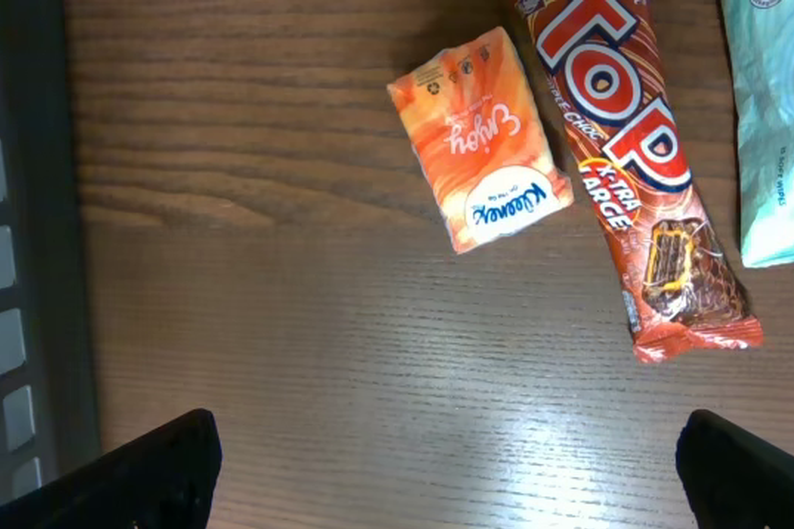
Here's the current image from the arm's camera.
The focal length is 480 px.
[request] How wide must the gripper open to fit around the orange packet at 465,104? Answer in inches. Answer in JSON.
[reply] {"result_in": 1.9}
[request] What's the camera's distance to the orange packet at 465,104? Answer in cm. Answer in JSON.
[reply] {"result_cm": 18.3}
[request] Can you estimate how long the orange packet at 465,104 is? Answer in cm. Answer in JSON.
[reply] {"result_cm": 7.5}
